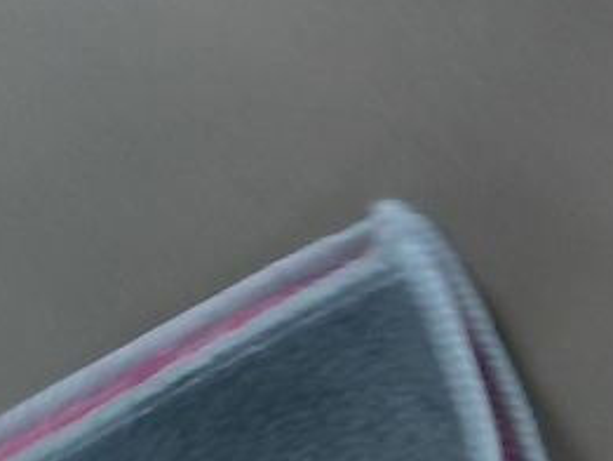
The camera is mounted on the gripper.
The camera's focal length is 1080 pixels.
Question: depth of pixel 562,252
A. 10 cm B. 21 cm
Answer: B

Question: Tell me the distance from the camera to pixel 179,379.
A. 49 cm B. 23 cm
Answer: B

Question: Find the real distance, not the image one, between pixel 123,8 and pixel 135,365.
A. 7 cm B. 11 cm
Answer: A

Question: Report the depth value at pixel 569,170.
A. 21 cm B. 5 cm C. 8 cm D. 13 cm
Answer: A

